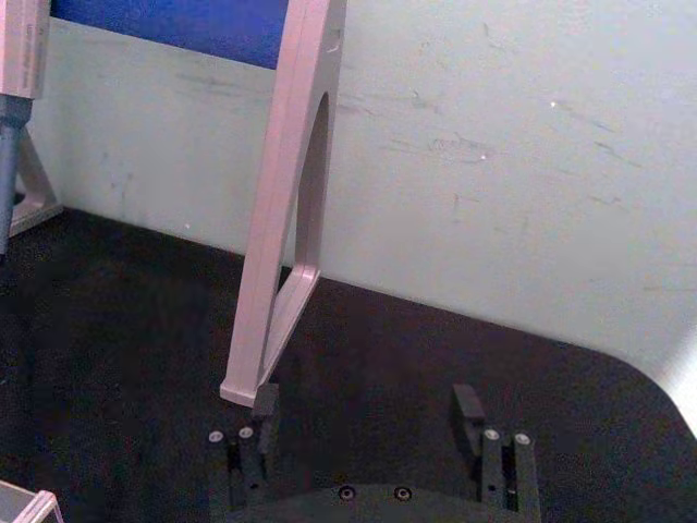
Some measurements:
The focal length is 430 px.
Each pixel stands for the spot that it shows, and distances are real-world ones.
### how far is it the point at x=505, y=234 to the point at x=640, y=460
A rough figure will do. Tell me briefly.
Estimated: 20 cm.

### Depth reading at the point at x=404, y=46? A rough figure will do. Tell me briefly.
It's about 32 cm away.

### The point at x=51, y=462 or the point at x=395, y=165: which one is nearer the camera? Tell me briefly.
The point at x=51, y=462 is closer to the camera.

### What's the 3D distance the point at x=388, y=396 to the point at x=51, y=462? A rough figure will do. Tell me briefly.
~21 cm

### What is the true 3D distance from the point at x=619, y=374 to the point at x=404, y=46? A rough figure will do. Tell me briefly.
34 cm

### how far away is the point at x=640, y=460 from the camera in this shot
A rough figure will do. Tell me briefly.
Depth: 31 cm.

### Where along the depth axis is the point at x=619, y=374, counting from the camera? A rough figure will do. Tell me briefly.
Somewhere near 39 cm.

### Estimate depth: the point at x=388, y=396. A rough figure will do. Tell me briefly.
Estimated at 32 cm.

